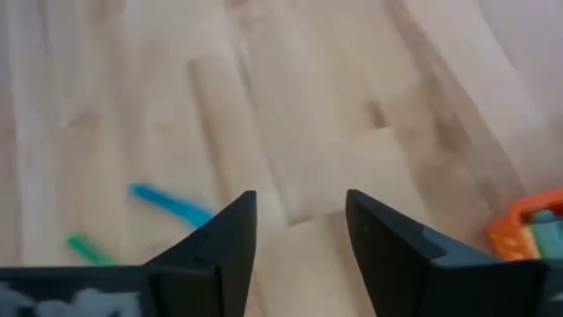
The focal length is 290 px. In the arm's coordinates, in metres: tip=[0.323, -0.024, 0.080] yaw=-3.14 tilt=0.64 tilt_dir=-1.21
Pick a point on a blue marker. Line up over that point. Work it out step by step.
Blue marker: pixel (171, 204)
Where the gripper would land: (329, 214)
Offset right in the image ≈ -0.117 m
Offset up in the image ≈ 0.007 m
Image right, in the arm's axes = (cos(yaw), sin(yaw)) = (cos(-3.14), sin(-3.14)) = (-1.000, -0.002)
Image up, in the arm's axes = (-sin(yaw), cos(yaw)) = (0.002, -1.000)
Move = offset right × image right + offset up × image up = -0.117 × (-1.000, -0.002) + 0.007 × (0.002, -1.000) = (0.117, -0.007) m
Goal = tip + move = (0.323, -0.024) + (0.117, -0.007) = (0.440, -0.031) m
Distance to move = √(0.117² + (-0.007)²) = 0.117 m
Already lined up (within 0.02 m)? 0.117 ≥ 0.02, so no
